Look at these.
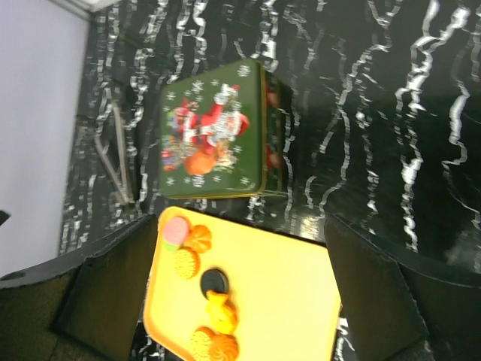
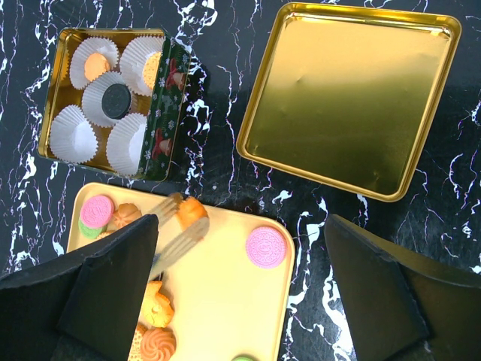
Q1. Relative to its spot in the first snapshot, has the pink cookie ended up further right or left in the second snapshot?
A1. right

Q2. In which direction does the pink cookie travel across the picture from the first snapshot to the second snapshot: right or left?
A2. right

